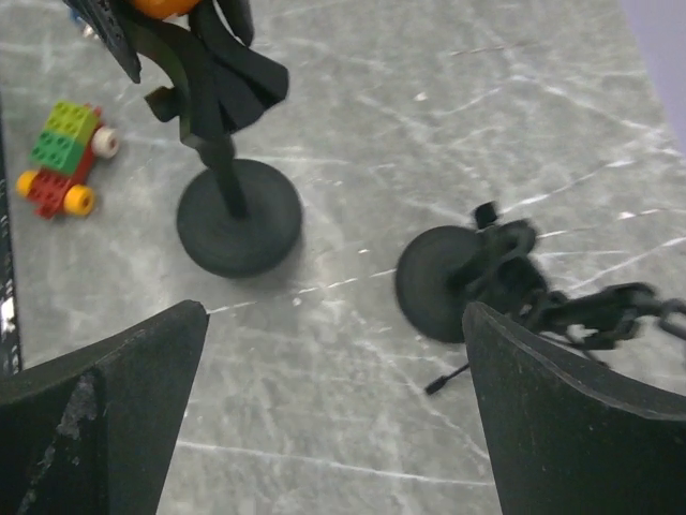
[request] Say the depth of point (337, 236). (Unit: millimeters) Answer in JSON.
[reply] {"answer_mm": 467}
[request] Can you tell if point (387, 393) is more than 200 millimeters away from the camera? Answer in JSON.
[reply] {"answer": true}
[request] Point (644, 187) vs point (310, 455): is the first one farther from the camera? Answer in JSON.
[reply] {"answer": true}
